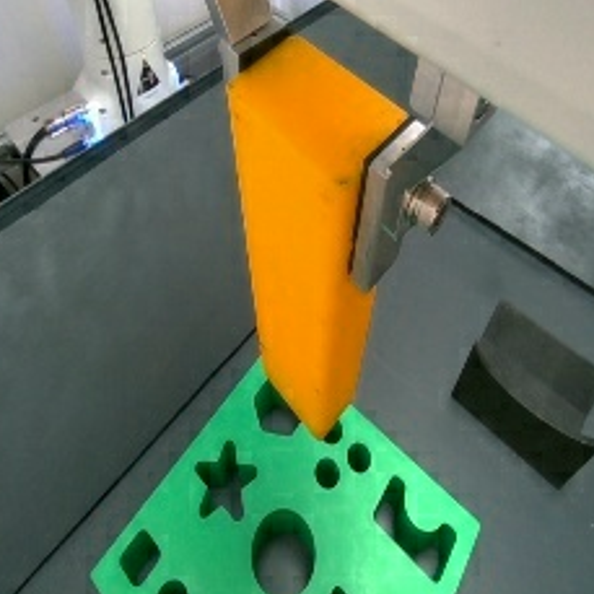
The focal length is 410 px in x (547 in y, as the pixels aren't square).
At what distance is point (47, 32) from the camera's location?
729 mm

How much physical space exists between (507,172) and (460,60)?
1.923ft

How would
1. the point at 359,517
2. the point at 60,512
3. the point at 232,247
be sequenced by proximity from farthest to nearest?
the point at 232,247 > the point at 60,512 > the point at 359,517

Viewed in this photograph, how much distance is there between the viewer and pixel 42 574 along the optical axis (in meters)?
0.366

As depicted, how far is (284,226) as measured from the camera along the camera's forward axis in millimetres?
140

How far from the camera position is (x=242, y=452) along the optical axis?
374mm

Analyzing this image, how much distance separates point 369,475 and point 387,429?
8.4 centimetres

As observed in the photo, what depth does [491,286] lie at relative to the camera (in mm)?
542

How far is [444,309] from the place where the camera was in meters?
0.523

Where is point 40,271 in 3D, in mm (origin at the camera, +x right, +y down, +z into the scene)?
(-238, -18, 367)

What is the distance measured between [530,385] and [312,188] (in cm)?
44.4

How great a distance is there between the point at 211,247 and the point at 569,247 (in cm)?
46.7

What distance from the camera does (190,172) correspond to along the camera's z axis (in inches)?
17.66

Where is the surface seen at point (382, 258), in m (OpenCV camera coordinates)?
(0.026, -0.009, 0.125)

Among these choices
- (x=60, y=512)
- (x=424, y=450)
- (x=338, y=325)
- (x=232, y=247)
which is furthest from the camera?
(x=232, y=247)

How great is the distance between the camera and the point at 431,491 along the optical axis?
36.1cm

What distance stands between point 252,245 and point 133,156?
1.002 ft

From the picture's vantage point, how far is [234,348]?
482 mm

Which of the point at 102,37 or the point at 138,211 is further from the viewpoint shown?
the point at 102,37

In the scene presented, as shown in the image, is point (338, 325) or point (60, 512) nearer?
point (338, 325)

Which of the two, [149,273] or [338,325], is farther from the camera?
[149,273]

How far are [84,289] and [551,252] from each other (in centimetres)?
57.6

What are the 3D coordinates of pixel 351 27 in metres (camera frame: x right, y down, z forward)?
(0.079, -0.294, 0.585)
